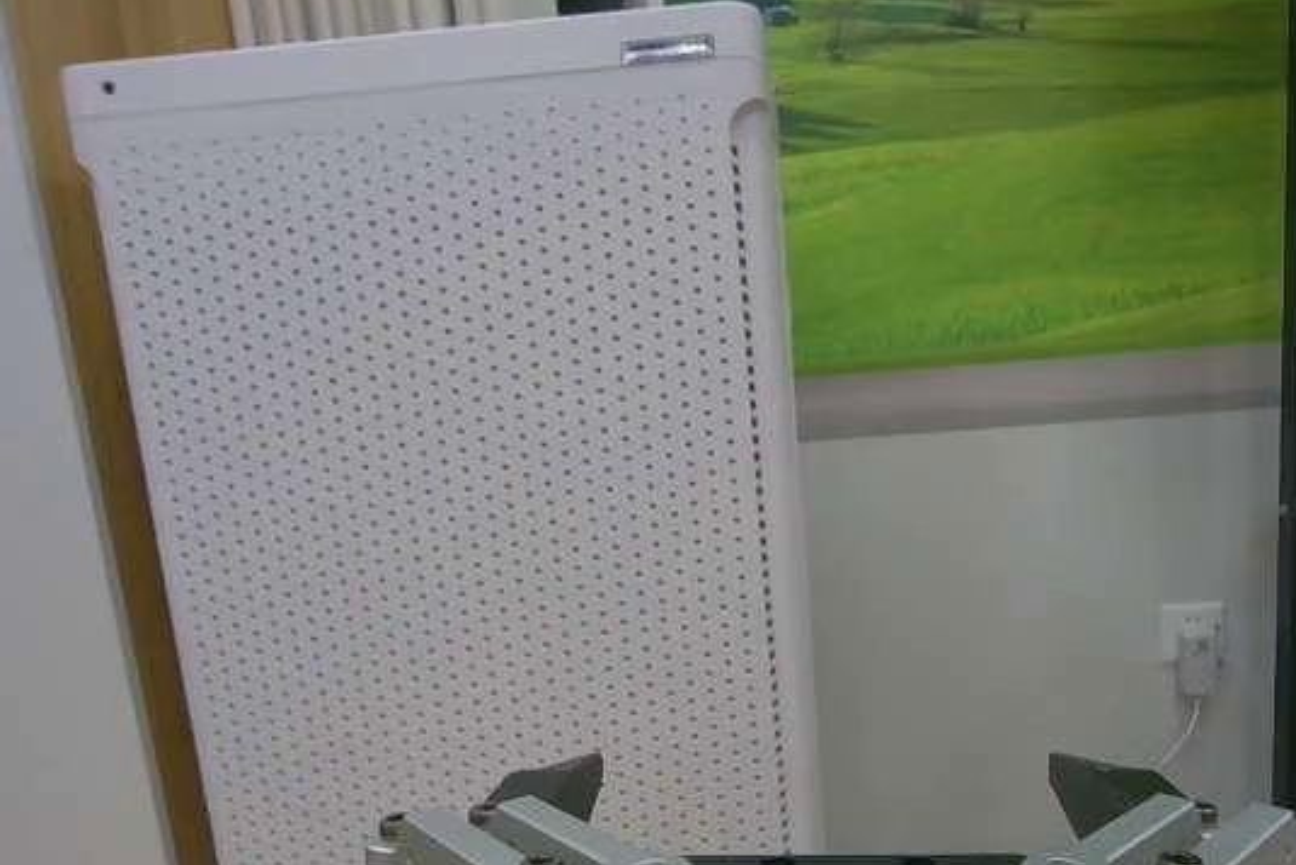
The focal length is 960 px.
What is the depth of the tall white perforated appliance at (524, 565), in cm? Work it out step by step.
Physical span ≈ 54.6 cm
Edges: (169, 602), (801, 537)
Span in pixels = √((801 - 169)² + (602 - 537)²) = 635 px
Distance = focal length × physical span / span in pixels = 960 × 54.6 / 635 = 82.5 cm
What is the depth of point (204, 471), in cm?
79.4
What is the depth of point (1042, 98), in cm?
118.7
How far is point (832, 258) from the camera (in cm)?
124.3
